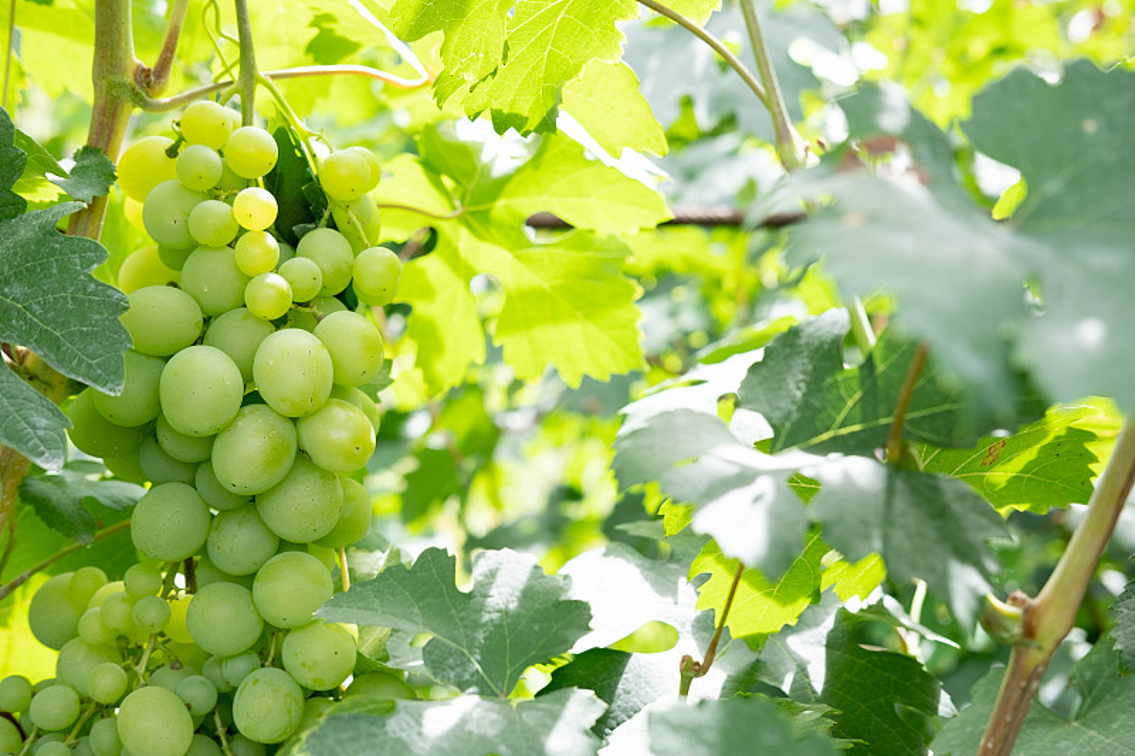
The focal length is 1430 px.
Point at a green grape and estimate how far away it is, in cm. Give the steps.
Pixel: (200, 390)
Edges: (189, 434), (212, 346)
Size in pixels = √((212 - 189)² + (434 - 346)²) = 91 px
Physical size ≈ 2.2 cm
Depth = focal length · physical size / size in pixels = 1430 · 2.2 / 91 = 34.6 cm
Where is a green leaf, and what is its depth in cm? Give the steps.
Pixel: (470, 620)
Edges: (331, 600), (586, 631)
Size in pixels = √((586 - 331)² + (631 - 600)²) = 257 px
Physical size ≈ 6.4 cm
Depth = focal length · physical size / size in pixels = 1430 · 6.4 / 257 = 35.6 cm
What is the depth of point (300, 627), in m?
0.36
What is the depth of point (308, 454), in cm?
36.7
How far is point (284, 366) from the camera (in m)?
0.35
